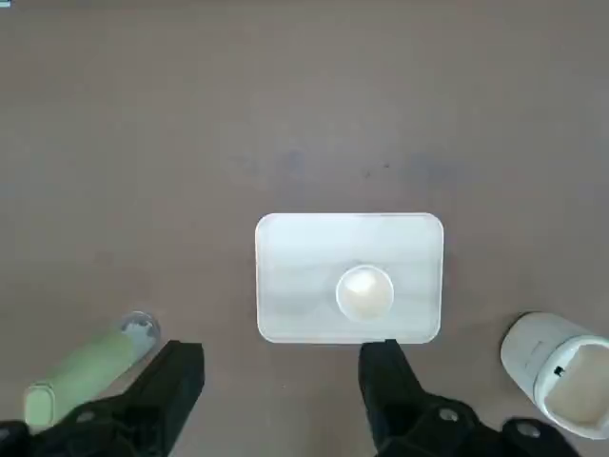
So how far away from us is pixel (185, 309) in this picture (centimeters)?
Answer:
63.3
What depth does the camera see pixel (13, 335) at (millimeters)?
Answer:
657
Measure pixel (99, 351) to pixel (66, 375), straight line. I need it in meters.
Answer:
0.060
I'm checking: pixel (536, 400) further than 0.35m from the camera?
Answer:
yes
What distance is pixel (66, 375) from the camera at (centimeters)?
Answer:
45.9
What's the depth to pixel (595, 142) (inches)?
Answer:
22.5
